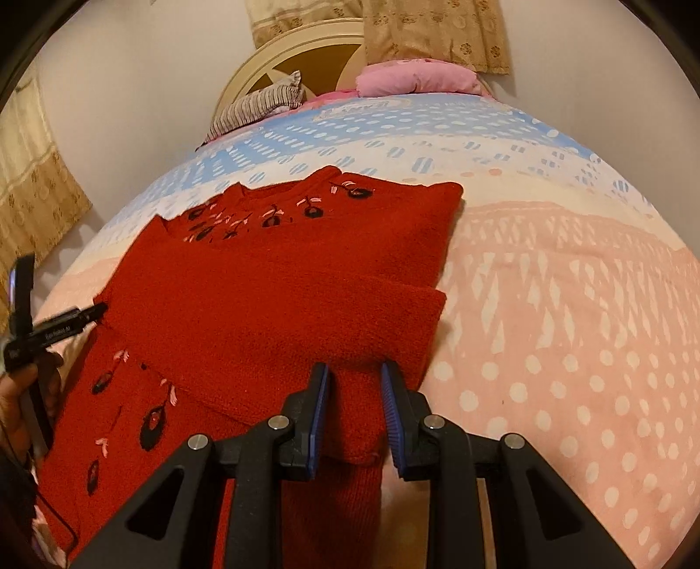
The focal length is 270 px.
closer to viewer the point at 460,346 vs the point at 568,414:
The point at 568,414
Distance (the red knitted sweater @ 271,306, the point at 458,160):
0.277 metres
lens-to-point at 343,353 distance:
0.114 metres
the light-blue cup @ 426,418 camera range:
Not found
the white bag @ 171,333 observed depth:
No white bag in this image
